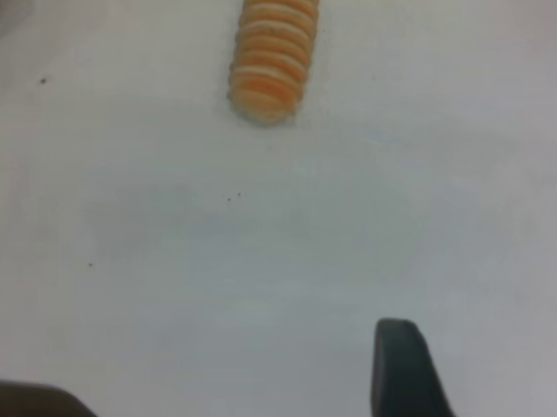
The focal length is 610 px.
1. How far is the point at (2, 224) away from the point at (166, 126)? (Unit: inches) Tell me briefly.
Approximately 5.7 inches.
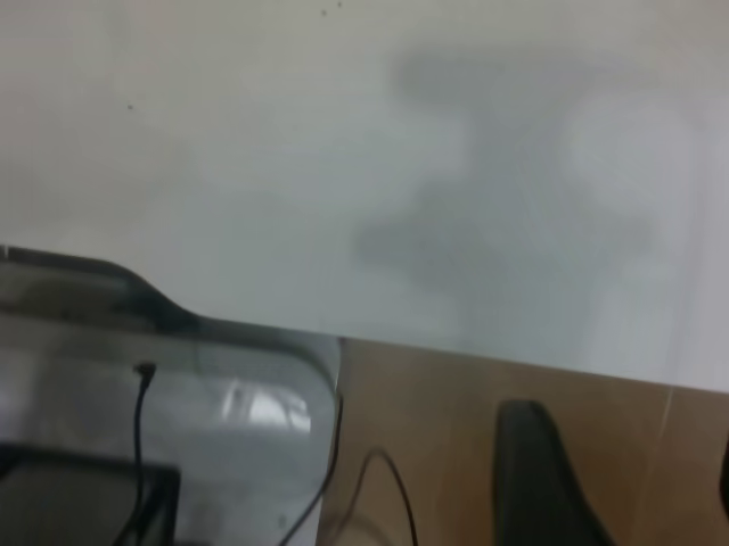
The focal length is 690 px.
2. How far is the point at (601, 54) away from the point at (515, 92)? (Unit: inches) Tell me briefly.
Approximately 1.8 inches.
